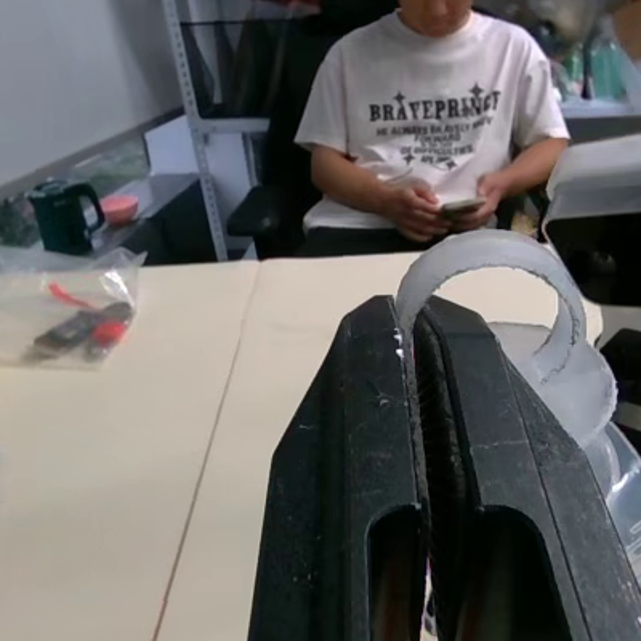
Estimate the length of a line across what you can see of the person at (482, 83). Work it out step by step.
Actual span ≈ 43.7 cm
Endpoints: (357, 28), (562, 119)
Span in the image = sqrt((562 - 357)^2 + (119 - 28)^2) = 224 px
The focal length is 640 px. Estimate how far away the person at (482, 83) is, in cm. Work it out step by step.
Distance from the camera = focal length * actual span / span in the image = 640 * 43.7 / 224 = 124.9 cm
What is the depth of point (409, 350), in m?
0.086
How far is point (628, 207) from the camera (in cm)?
15.5
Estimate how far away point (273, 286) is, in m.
0.659
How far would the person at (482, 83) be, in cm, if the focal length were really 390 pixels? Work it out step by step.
Distance from the camera = focal length * actual span / span in the image = 390 * 43.7 / 224 = 76.1 cm
